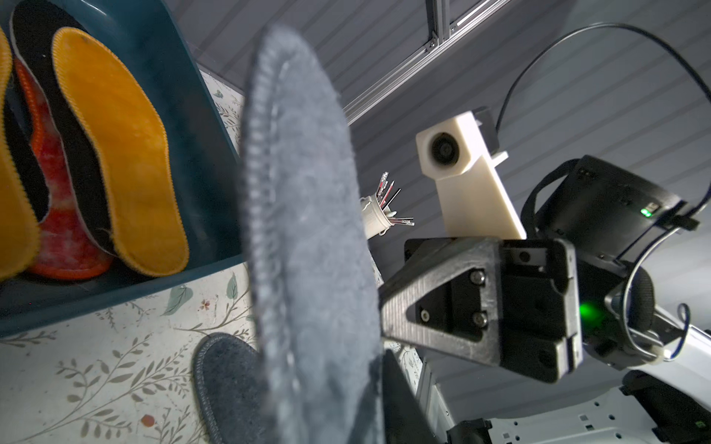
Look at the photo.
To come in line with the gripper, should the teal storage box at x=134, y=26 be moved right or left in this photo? right
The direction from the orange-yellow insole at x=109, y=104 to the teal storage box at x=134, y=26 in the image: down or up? up
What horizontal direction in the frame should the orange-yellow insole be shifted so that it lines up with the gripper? right
